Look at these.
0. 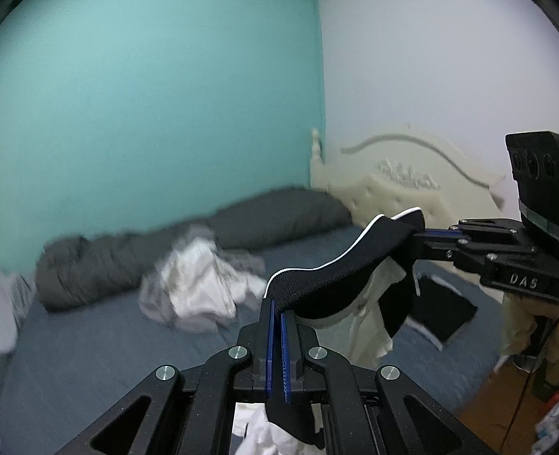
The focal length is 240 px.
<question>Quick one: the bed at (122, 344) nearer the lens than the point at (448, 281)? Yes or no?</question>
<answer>Yes.</answer>
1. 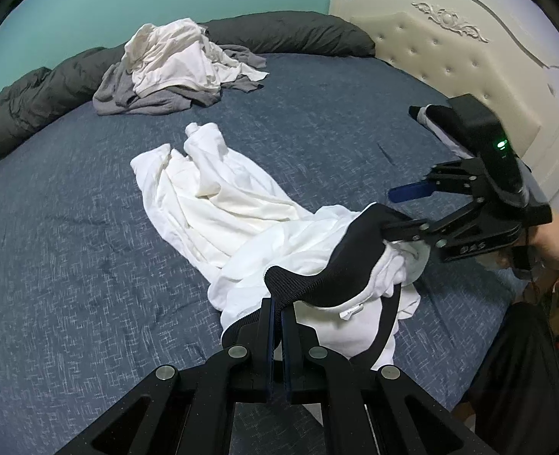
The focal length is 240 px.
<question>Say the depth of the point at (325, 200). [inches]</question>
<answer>12.1</answer>
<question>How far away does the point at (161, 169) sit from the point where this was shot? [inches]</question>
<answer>11.0</answer>
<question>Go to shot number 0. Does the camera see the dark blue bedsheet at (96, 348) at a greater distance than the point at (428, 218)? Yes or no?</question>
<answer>No.</answer>
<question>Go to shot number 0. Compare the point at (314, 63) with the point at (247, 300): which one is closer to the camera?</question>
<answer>point at (247, 300)</answer>
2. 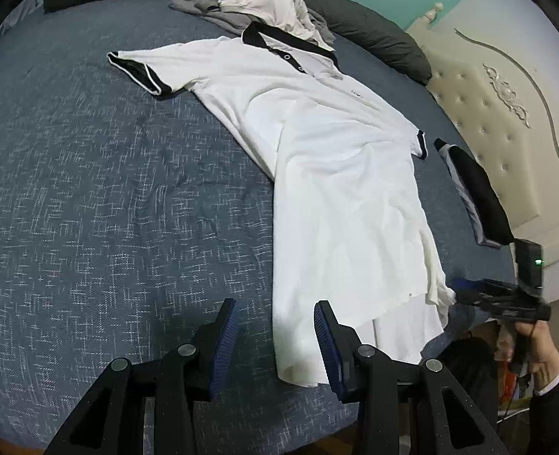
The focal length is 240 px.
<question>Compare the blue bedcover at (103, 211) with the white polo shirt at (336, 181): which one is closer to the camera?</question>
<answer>blue bedcover</answer>
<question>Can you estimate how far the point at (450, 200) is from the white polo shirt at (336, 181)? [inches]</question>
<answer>15.6</answer>
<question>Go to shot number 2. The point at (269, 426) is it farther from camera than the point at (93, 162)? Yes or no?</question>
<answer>No.</answer>
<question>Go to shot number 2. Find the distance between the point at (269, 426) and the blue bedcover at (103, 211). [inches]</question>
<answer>9.6</answer>
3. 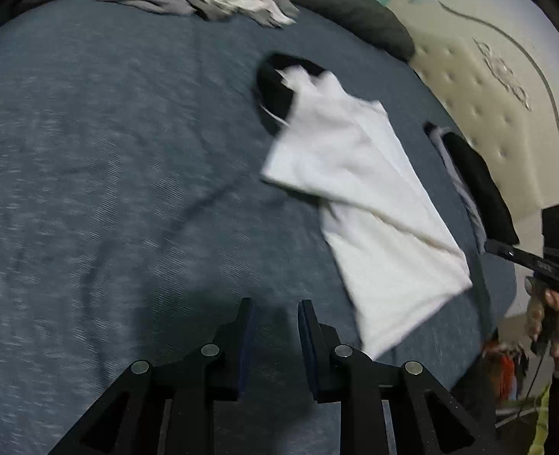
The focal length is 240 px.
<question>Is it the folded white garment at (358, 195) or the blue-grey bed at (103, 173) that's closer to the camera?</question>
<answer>blue-grey bed</answer>
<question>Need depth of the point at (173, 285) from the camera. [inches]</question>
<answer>5.5</answer>
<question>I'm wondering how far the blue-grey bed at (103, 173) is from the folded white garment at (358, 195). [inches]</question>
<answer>9.0</answer>
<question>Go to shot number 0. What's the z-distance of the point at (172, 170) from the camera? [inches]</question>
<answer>38.8</answer>
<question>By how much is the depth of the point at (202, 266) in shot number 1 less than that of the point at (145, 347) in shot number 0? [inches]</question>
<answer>13.0</answer>
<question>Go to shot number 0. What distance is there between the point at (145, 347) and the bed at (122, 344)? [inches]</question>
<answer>3.5</answer>
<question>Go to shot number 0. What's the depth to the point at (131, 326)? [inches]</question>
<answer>24.7</answer>
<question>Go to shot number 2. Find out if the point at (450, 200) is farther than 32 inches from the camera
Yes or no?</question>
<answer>No.</answer>
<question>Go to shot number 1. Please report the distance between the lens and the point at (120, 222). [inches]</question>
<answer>9.7</answer>
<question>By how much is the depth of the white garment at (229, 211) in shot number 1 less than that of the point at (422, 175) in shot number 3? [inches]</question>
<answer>4.5</answer>
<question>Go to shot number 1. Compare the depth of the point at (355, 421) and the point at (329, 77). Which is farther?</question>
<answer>point at (329, 77)</answer>
